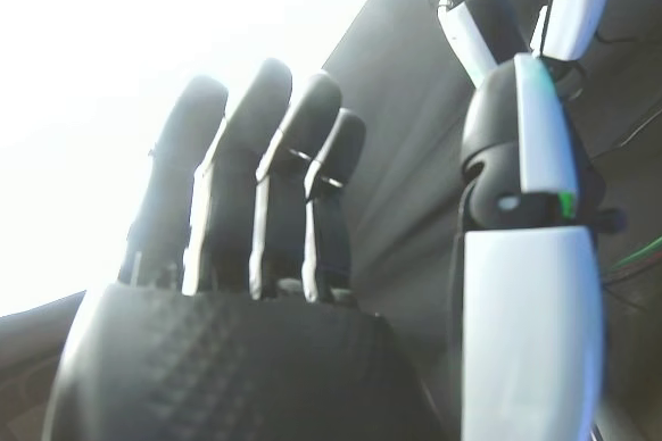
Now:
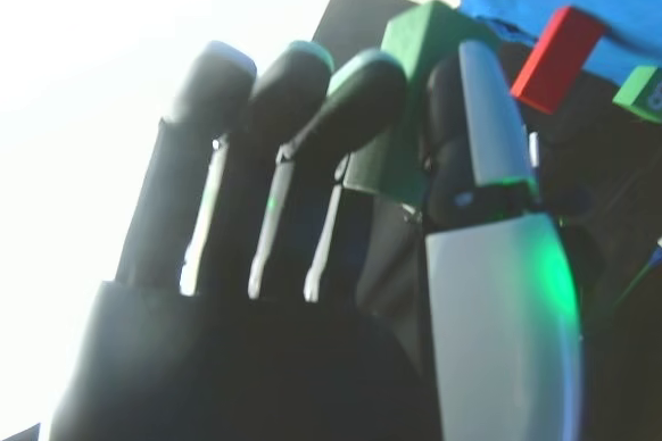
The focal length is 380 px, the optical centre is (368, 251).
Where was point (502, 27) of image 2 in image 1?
out of view
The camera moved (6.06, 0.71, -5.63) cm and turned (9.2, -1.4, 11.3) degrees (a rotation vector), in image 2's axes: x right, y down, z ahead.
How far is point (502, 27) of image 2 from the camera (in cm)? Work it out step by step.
Same point in image 1: out of view, so can't triangulate
Estimated depth ≈ 37.7 cm
